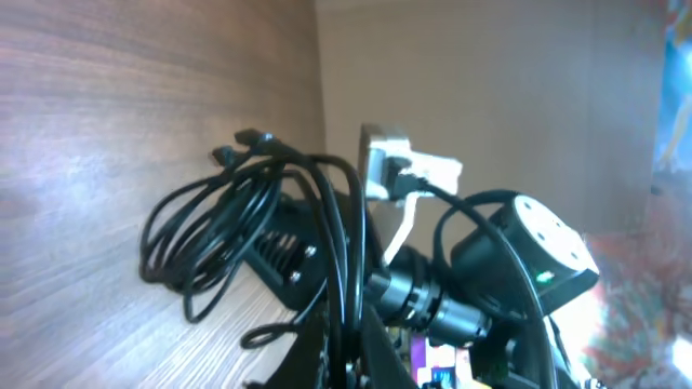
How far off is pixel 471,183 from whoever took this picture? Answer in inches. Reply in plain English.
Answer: The camera is 35.4 inches from pixel 471,183.
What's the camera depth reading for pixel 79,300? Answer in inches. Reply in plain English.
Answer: That's 9.8 inches.
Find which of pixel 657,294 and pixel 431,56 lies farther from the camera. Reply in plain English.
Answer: Pixel 657,294 sits farther back.
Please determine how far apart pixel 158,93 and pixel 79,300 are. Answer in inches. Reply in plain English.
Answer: It comes to 7.6 inches.
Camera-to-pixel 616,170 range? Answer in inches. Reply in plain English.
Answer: Estimated at 32.9 inches.
